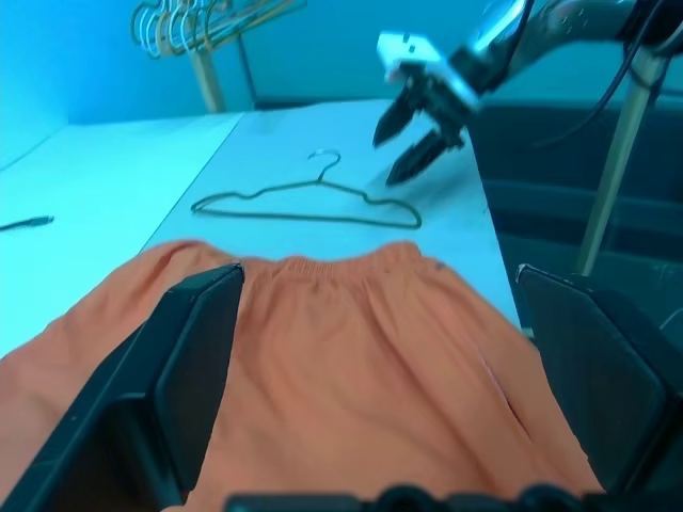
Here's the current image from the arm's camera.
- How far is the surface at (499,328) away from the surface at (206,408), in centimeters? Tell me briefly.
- Measured point to point, the surface at (499,328) and the surface at (206,408) are 23.9 cm apart.
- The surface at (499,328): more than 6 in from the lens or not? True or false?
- True.
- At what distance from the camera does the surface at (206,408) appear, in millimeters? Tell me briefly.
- The surface at (206,408) has a depth from the camera of 79 mm.
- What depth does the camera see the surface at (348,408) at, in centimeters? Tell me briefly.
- The z-distance from the camera to the surface at (348,408) is 27.8 cm.
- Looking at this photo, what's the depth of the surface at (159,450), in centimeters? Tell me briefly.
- In camera coordinates, the surface at (159,450) has a depth of 6.5 cm.
